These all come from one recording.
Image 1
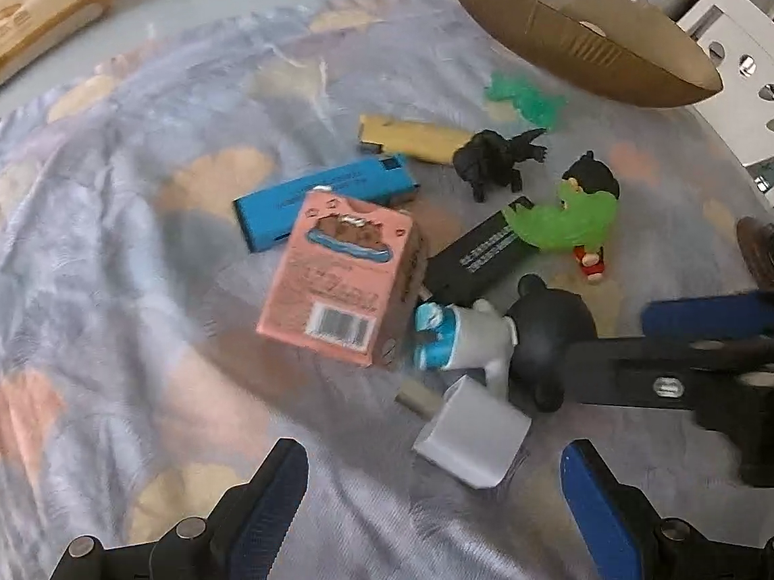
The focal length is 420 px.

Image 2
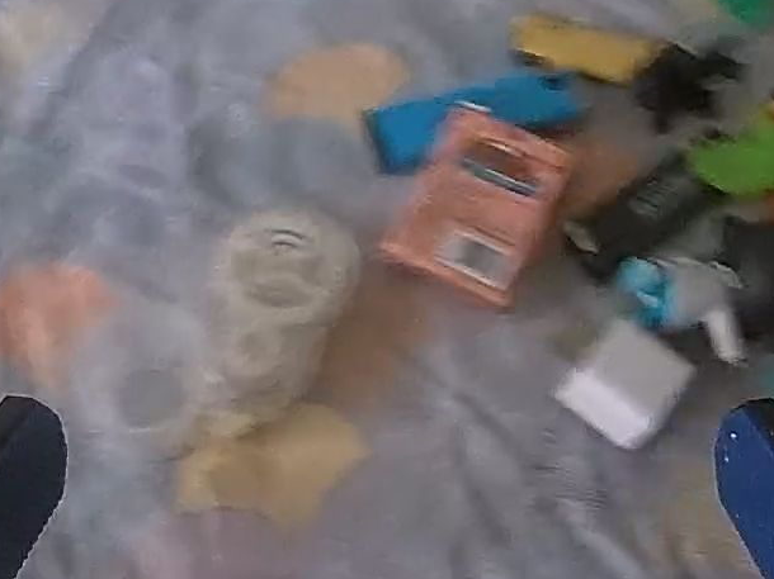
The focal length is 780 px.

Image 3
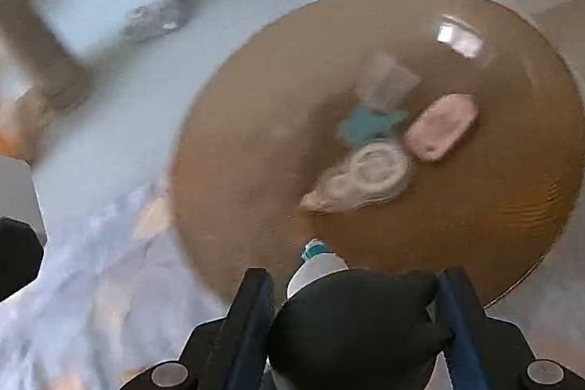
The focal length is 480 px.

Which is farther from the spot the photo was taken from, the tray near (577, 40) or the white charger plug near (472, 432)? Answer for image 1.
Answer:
The tray.
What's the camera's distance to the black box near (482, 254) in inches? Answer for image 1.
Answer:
Its depth is about 6.7 inches.
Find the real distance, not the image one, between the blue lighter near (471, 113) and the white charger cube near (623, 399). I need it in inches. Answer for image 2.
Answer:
They're about 4.1 inches apart.
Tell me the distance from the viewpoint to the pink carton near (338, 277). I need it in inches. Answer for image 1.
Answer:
The camera is 5.4 inches from the pink carton near (338, 277).
